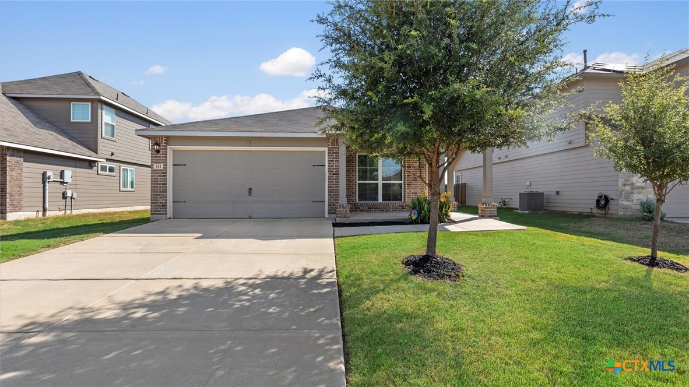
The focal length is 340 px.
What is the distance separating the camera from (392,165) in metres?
11.8

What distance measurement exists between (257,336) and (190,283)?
1935mm

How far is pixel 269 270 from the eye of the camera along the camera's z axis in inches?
202

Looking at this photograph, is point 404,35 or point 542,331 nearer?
point 542,331

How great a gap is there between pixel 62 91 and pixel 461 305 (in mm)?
18470

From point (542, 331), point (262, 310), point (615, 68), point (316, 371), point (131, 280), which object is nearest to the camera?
point (316, 371)

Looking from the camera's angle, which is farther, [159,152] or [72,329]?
[159,152]

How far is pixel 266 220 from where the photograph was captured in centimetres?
1048

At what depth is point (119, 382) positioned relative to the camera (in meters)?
2.40

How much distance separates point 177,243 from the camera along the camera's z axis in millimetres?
6941

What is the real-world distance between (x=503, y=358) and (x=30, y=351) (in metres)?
3.82

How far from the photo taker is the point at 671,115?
5.25 meters

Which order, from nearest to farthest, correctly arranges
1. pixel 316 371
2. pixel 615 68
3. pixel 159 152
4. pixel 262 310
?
pixel 316 371 < pixel 262 310 < pixel 159 152 < pixel 615 68

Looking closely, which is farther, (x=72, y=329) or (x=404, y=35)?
(x=404, y=35)

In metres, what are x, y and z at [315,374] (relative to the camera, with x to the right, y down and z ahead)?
(-0.21, 1.32, 2.50)

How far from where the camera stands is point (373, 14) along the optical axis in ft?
14.1

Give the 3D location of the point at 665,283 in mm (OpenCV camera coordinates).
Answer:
(4073, 1141, 4332)

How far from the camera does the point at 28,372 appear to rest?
2.53 m

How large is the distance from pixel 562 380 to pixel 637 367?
2.32 ft

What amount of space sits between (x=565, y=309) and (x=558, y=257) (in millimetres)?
2130

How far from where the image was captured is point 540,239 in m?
6.66

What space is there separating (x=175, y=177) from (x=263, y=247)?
5.84 m

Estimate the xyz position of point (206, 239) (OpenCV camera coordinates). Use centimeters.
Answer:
(-301, 99, 743)
